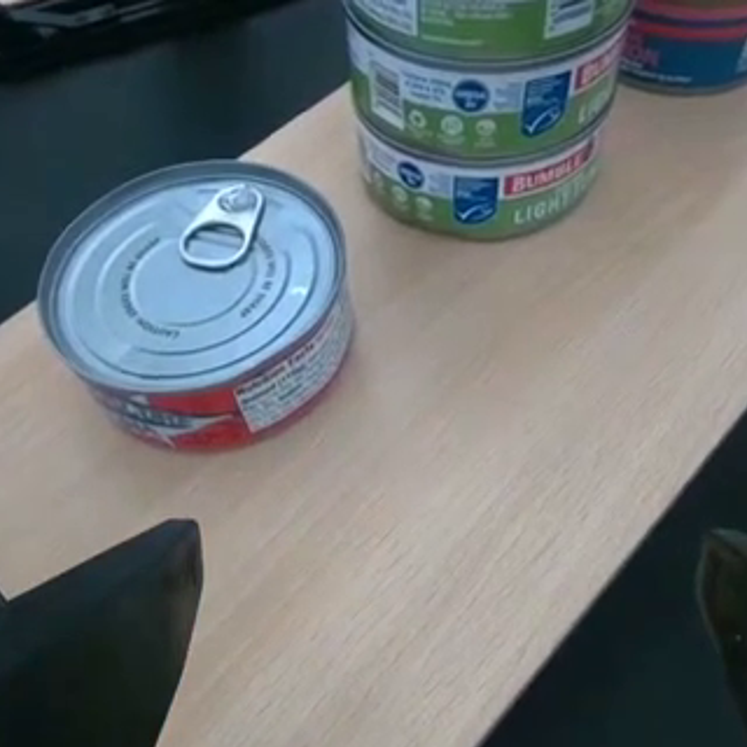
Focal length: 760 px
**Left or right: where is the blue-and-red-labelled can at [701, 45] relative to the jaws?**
right

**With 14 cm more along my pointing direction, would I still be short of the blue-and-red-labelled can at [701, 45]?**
yep

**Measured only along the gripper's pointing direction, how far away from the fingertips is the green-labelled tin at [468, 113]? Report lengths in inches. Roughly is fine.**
5

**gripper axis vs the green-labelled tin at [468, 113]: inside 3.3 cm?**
nope

